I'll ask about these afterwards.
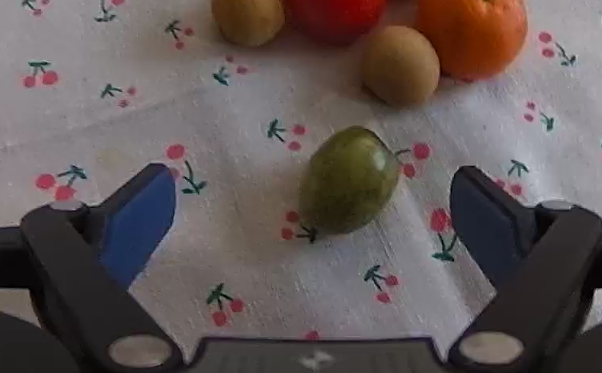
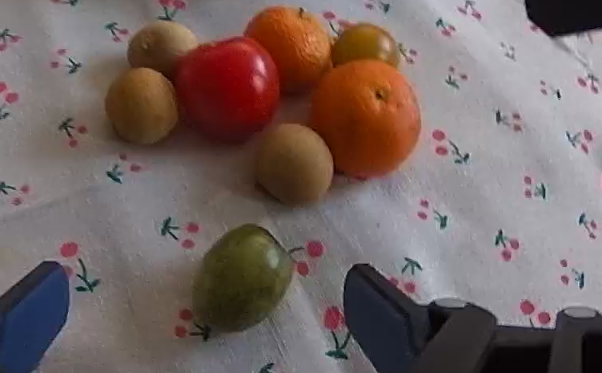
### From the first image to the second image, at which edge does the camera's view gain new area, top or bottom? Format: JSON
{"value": "top"}

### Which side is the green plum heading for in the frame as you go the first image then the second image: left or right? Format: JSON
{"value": "left"}

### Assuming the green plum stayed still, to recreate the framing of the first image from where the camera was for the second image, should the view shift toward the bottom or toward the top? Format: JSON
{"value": "toward the bottom"}

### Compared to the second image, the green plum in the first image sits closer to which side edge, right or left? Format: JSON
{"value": "right"}

